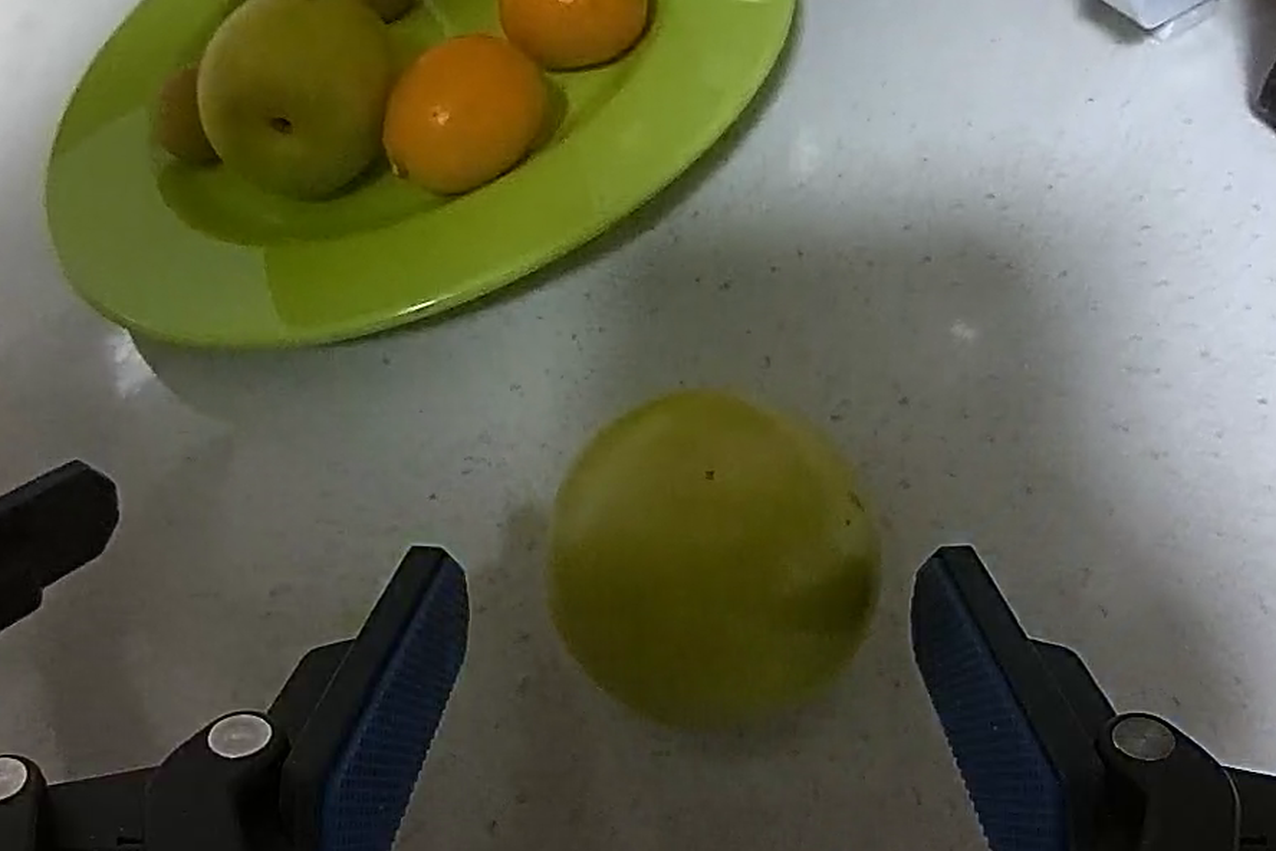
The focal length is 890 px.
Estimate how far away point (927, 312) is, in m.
0.173
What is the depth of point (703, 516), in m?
0.108
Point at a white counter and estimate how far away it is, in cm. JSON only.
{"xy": [1181, 370], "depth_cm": 15.9}
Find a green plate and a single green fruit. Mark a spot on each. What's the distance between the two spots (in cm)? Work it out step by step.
Green plate: pixel (678, 140), depth ≈ 18.0 cm
Single green fruit: pixel (714, 557), depth ≈ 10.6 cm
Gap across the image ≈ 6.6 cm
Depth gap = 18.0 - 10.6 = 7.4 cm
Distance = √(gap across the image² + depth gap²) = √(6.6² + 7.4²) = 9.9 cm
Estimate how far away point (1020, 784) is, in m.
0.075
